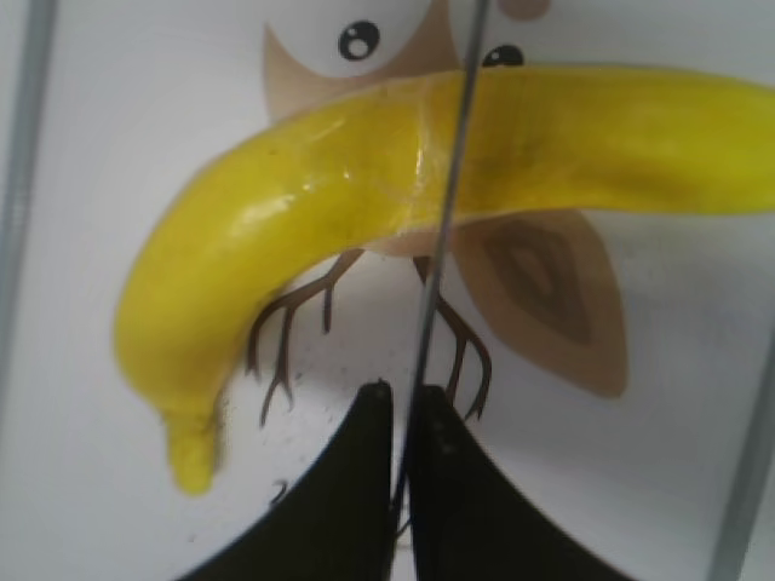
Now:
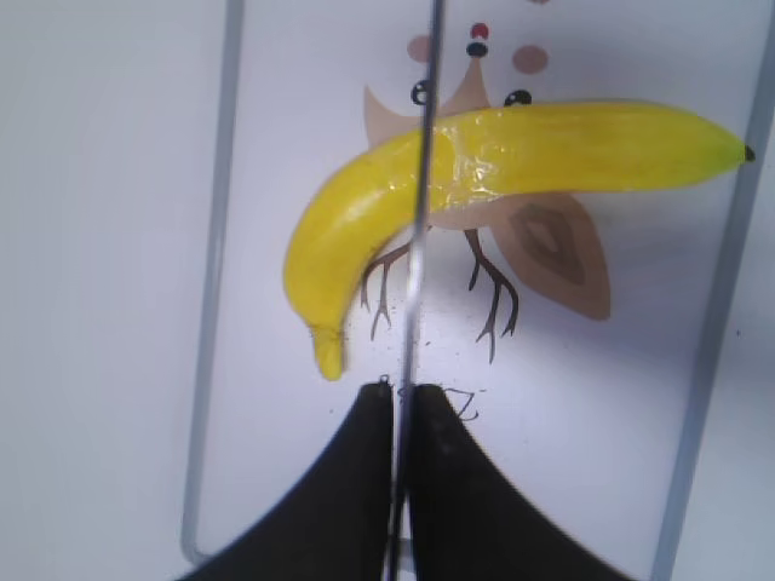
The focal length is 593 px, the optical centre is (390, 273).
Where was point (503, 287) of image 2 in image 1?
[469, 345]
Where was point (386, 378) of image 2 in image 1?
[289, 481]
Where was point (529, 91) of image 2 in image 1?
[521, 47]
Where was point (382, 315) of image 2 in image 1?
[279, 388]
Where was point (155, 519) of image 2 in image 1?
out of view
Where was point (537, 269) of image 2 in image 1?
[521, 320]
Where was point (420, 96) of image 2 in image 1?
[354, 46]
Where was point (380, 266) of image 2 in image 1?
[281, 311]
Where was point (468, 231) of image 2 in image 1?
[418, 259]
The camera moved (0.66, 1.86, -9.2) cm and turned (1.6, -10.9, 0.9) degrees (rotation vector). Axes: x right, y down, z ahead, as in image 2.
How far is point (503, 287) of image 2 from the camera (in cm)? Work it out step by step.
Match in image 1: (469, 345)
Lens distortion: small
With the camera's turn undone = (469, 345) rotated by (-1.6, 10.9, -0.9) degrees = (590, 363)
Shift in x = 590 - 503 = 87 px
Pixels from centre = 590 - 390 = 200 px
Depth = (focal length · move right - pixels from centre · move ahead) / shift = (593 · 0.66 - 200 · (-9.2)) / 87 = (391.38 - (-1840)) / 87 = 2231.38 / 87 = 25.6 cm
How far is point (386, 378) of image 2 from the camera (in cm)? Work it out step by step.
Match in image 1: (289, 481)
Lens distortion: small
With the camera's turn undone = (289, 481) rotated by (-1.6, 10.9, -0.9) degrees = (406, 498)
Shift in y = 498 - 378 = 120 px
Pixels from centre = 498 - 273 = 225 px
Depth = (focal length · move down - pixels from centre · move ahead) / shift = (593 · 1.86 - 225 · (-9.2)) / 120 = (1102.98 - (-2070)) / 120 = 3172.98 / 120 = 26.4 cm
